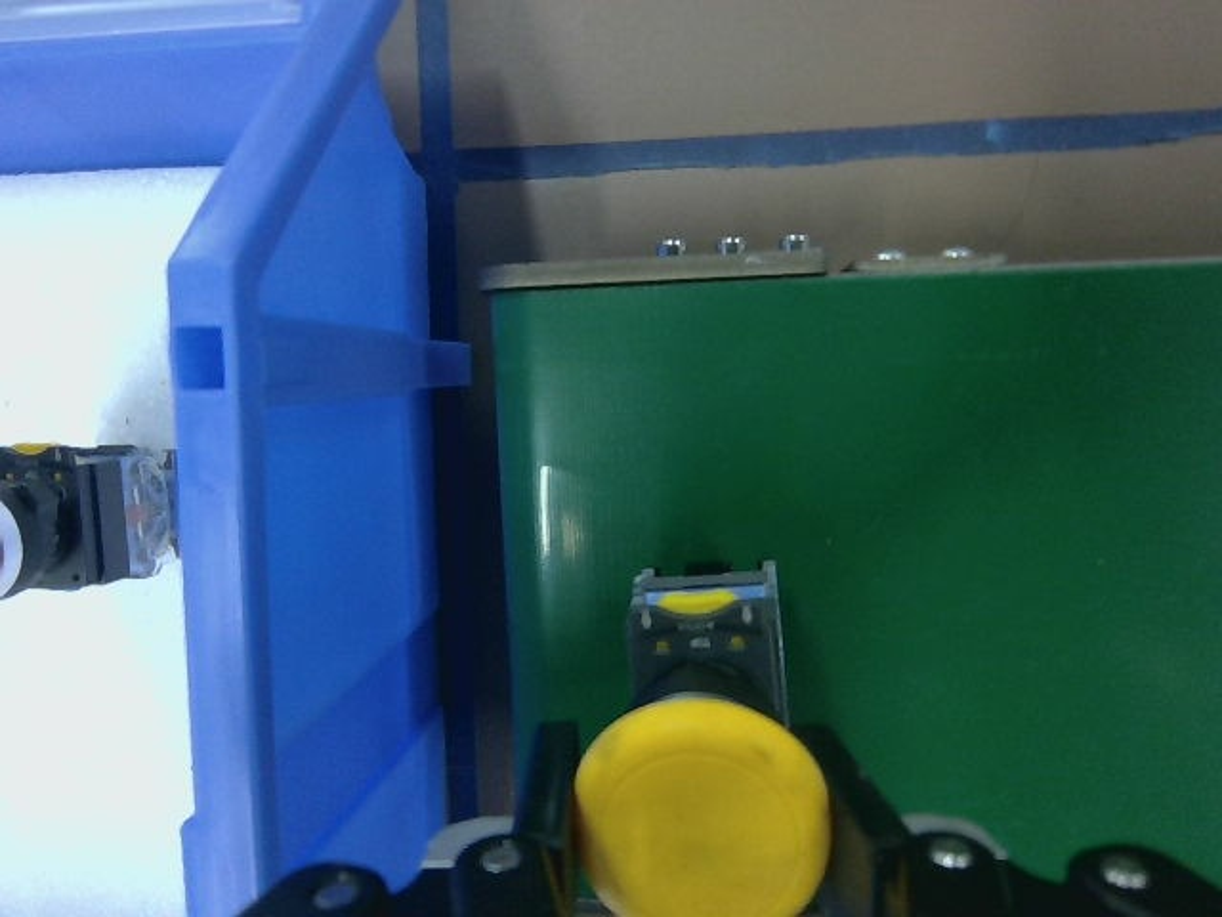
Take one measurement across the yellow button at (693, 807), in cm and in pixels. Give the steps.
Physical size ≈ 3.6 cm
Opposite edges: (577, 807), (827, 807)
Size in pixels = 827 - 577 = 250 px
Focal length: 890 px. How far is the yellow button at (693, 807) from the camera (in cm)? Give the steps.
Distance from the camera = focal length * physical size / size in pixels = 890 * 3.6 / 250 = 12.8 cm
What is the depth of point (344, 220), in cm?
19.9
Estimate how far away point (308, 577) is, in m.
0.183
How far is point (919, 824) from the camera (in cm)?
11.6
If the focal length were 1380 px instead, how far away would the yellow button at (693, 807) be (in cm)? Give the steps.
Distance from the camera = focal length * physical size / size in pixels = 1380 * 3.6 / 250 = 19.9 cm
